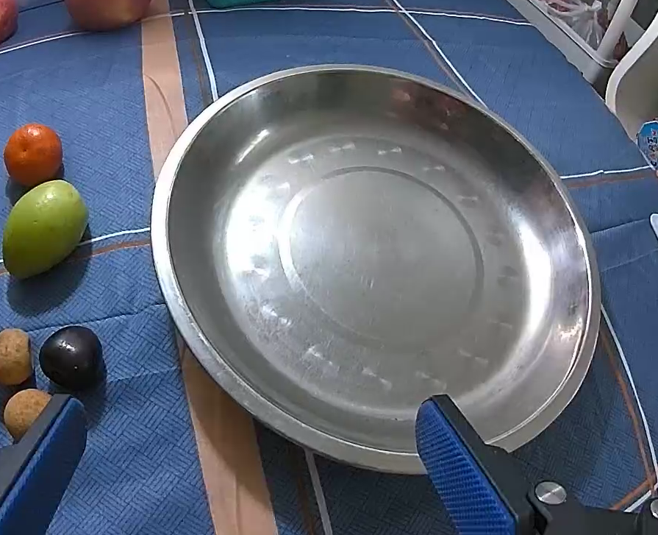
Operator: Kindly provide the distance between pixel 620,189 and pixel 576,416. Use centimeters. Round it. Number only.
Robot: 21
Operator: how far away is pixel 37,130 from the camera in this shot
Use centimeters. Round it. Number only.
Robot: 21
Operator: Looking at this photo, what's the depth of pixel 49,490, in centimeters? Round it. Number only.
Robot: 7
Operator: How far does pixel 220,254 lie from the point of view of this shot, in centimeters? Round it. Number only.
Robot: 22
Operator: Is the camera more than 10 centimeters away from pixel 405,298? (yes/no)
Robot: yes
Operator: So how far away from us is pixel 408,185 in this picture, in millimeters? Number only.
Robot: 268
